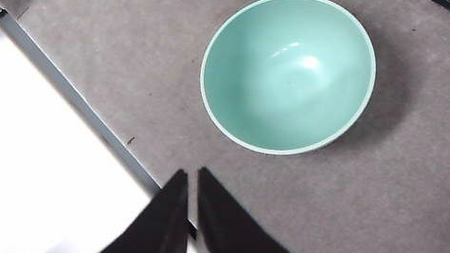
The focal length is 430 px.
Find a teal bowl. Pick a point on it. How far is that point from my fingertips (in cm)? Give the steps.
Where the fingertips would meet: at (193, 182), depth ≈ 12.3 cm
Teal bowl: at (288, 72), depth ≈ 34.7 cm
Ahead = object depth − fingertip depth = 34.7 − 12.3 = 22.4 cm
Right of the fingertips ≈ 7.9 cm
Down from the fingertips ≈ -3.6 cm
Distance = √(ahead² + right² + down²) = √(22.4² + 7.9² + (-3.6)²) = 24.0 cm
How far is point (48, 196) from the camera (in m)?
0.391
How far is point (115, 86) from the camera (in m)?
0.408
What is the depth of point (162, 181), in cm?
35.7
